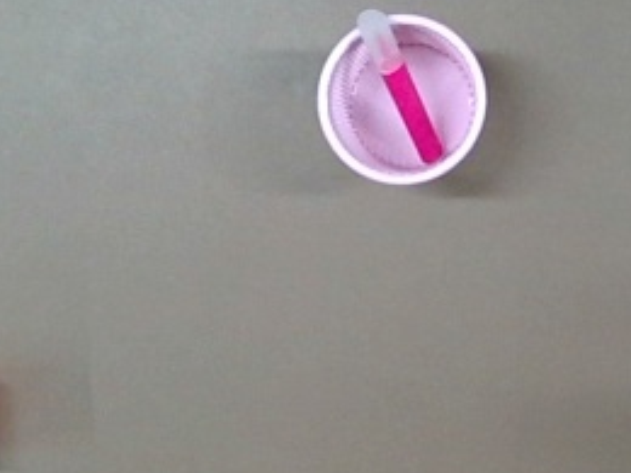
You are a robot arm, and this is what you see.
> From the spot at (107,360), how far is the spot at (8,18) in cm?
~23.3cm
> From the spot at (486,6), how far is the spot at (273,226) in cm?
~19.6cm
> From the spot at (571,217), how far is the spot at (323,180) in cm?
~16.2cm
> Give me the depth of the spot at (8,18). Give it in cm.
~63.7cm
